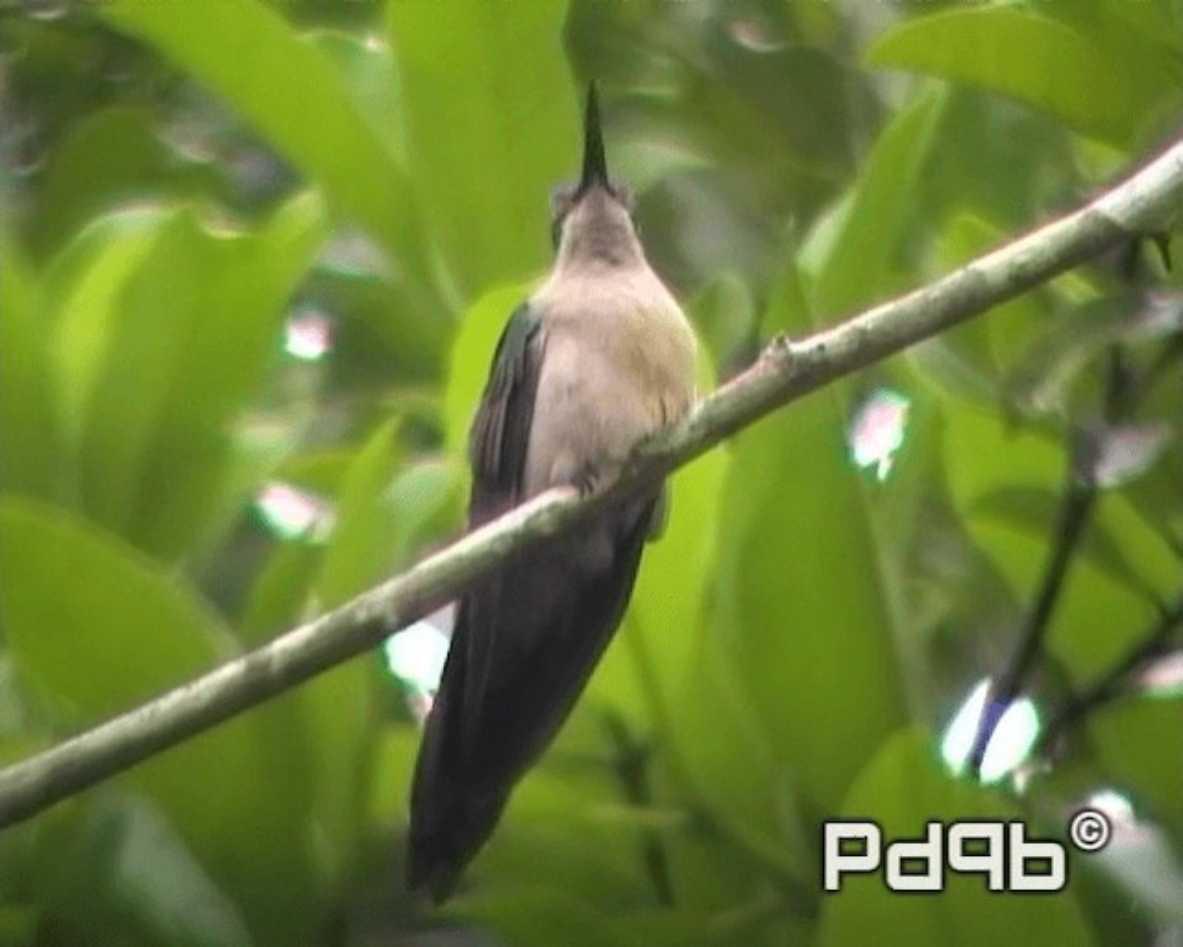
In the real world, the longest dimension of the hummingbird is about 4.7 inches.
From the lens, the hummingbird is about 20.6 inches away.
